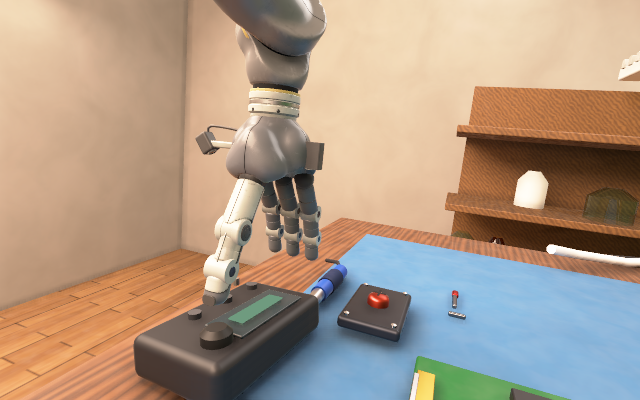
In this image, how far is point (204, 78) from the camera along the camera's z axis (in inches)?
106.38

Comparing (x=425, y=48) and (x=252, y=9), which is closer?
(x=252, y=9)

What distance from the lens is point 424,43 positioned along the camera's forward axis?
83.25 inches

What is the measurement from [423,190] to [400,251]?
54.44 inches

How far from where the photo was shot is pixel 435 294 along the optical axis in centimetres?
67.1

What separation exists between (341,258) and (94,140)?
200.3cm

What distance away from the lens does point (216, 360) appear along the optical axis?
334mm

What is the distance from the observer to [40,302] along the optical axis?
1.926 m

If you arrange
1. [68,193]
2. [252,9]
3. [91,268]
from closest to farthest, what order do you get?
[252,9] < [68,193] < [91,268]

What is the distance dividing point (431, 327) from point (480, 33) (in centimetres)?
200.0

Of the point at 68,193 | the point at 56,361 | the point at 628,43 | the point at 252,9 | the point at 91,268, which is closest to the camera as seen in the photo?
the point at 252,9

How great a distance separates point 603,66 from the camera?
1.823 m

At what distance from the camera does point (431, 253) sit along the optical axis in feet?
3.072

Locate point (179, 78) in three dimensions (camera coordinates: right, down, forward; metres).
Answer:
(-1.082, -0.936, 2.702)

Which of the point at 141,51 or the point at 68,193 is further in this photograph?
the point at 141,51

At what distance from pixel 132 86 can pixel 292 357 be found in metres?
2.440

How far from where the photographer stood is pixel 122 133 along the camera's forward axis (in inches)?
91.05

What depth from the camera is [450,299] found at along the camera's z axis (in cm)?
65.5

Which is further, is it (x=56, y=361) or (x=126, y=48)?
(x=126, y=48)

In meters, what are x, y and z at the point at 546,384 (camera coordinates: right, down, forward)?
(0.279, 0.227, 0.432)

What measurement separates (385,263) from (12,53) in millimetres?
2045

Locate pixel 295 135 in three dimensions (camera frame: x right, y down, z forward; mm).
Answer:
(-27, -72, 389)

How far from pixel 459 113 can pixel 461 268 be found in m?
1.512
